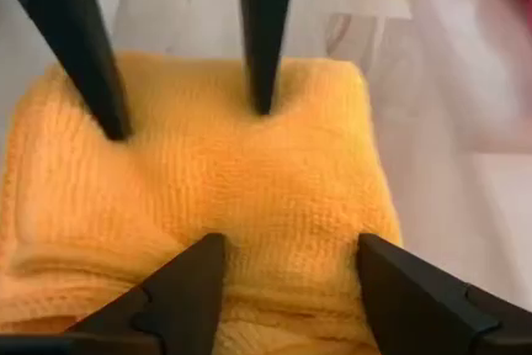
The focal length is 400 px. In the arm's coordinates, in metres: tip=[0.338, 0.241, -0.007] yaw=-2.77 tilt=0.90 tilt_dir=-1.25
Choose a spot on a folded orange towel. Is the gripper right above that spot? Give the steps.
Folded orange towel: at (213, 191)
Where the gripper would land: (296, 249)
Error right in the picture ~ -0.024 m
Error up in the picture ~ 0.014 m
Picture right, in the arm's axes = (cos(yaw), sin(yaw)) = (cos(-2.77), sin(-2.77)) = (-0.932, -0.363)
Picture up, in the arm's axes = (-sin(yaw), cos(yaw)) = (0.363, -0.932)
Move = error right * picture right + error up * picture up = -0.024 * (-0.932, -0.363) + 0.014 * (0.363, -0.932) = (0.027, -0.004) m
New position = tip + move = (0.338, 0.241) + (0.027, -0.004) = (0.365, 0.237) m
Distance to move = sqrt(0.027**2 + (-0.004)**2) = 0.027 m
Lined up (within 0.02 m)? 0.027 >= 0.02, so no
